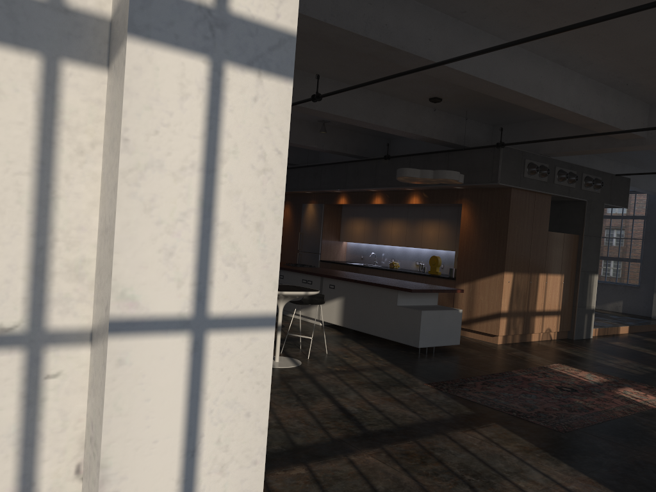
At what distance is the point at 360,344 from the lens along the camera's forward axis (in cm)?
884

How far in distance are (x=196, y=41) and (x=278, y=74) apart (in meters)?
0.21

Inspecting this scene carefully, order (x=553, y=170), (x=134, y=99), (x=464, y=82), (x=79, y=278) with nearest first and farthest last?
(x=134, y=99) < (x=79, y=278) < (x=464, y=82) < (x=553, y=170)

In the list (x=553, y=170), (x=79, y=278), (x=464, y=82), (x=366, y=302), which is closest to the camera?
(x=79, y=278)

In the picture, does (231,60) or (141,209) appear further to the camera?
(231,60)

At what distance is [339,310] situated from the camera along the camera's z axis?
9.88 metres

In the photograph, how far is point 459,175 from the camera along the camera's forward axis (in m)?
8.76

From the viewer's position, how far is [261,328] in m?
1.42

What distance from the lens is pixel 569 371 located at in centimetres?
789

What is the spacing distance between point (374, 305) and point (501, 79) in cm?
415

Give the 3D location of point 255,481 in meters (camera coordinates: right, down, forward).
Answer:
(-0.24, 0.57, 1.44)

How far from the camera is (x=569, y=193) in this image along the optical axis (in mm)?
10572

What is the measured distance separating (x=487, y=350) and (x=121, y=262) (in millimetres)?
8502

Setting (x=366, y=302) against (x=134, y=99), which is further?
(x=366, y=302)

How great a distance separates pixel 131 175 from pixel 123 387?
0.46m

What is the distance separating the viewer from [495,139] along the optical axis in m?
10.7

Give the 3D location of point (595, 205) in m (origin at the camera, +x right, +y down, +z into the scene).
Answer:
(4.79, -1.05, 11.17)

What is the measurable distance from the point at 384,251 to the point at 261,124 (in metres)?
12.1

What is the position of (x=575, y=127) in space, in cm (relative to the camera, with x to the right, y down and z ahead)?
(370, -216, 940)

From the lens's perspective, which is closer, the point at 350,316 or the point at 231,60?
the point at 231,60

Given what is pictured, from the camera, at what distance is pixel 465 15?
5.74 metres

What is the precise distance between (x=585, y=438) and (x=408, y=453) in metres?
1.81

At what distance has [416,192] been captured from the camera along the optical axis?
11522 mm
